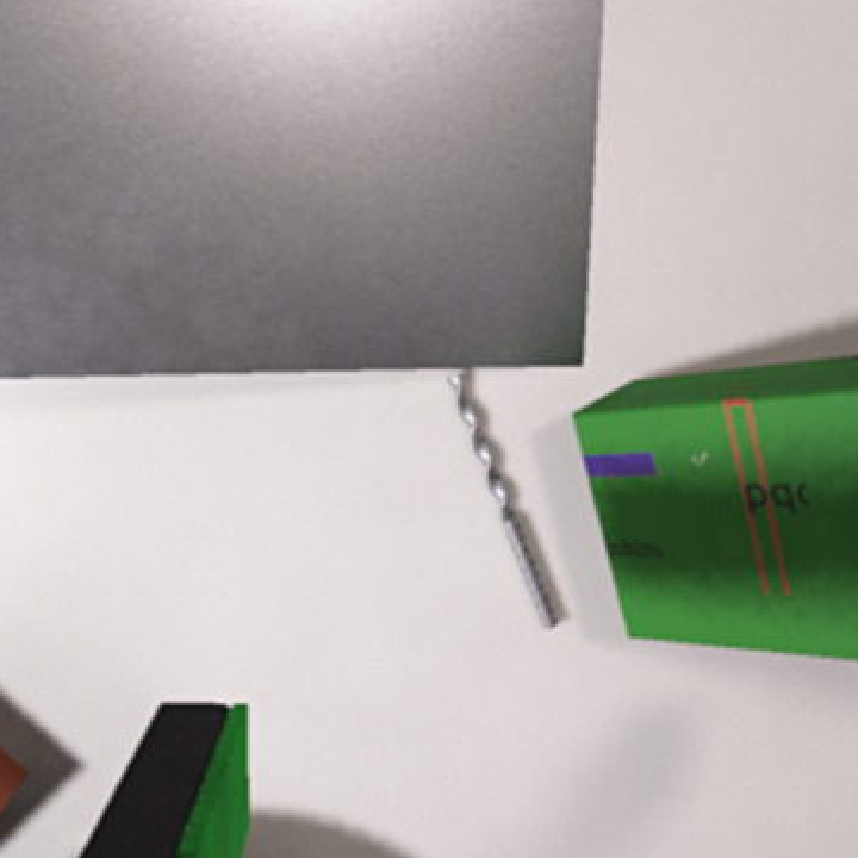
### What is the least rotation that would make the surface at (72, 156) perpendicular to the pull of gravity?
15 deg

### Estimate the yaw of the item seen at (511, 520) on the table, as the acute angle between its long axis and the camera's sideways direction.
68 deg

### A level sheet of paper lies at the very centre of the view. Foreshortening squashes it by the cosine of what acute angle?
12 deg

